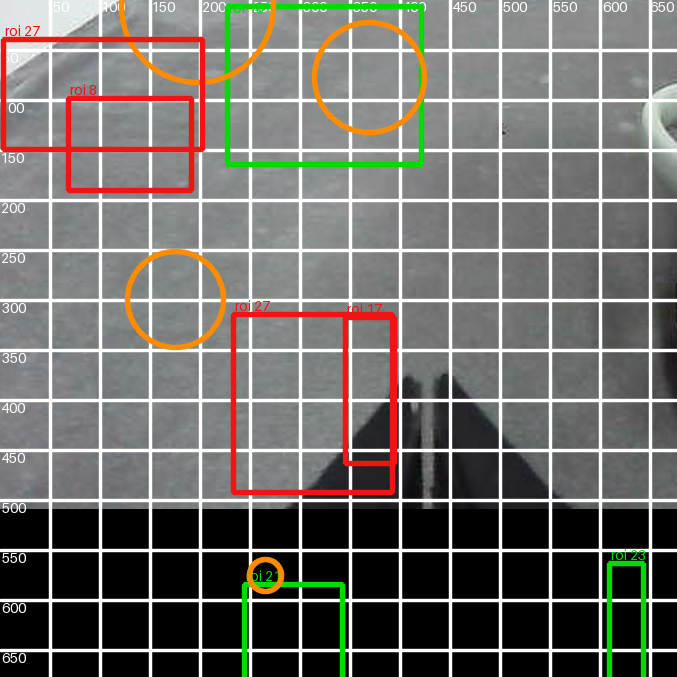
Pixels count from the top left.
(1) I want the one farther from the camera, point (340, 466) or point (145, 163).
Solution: point (145, 163)
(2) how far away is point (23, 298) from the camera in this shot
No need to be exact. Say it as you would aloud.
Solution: thirty-five centimetres
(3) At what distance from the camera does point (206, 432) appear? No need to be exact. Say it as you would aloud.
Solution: twenty-eight centimetres
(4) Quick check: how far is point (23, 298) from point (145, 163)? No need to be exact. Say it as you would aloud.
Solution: twelve centimetres
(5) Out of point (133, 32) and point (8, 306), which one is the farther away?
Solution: point (133, 32)
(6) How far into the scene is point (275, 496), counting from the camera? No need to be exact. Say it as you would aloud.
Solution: twenty-six centimetres
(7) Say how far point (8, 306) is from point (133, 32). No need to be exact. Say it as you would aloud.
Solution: thirty-seven centimetres
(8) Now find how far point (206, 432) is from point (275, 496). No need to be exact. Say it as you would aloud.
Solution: four centimetres
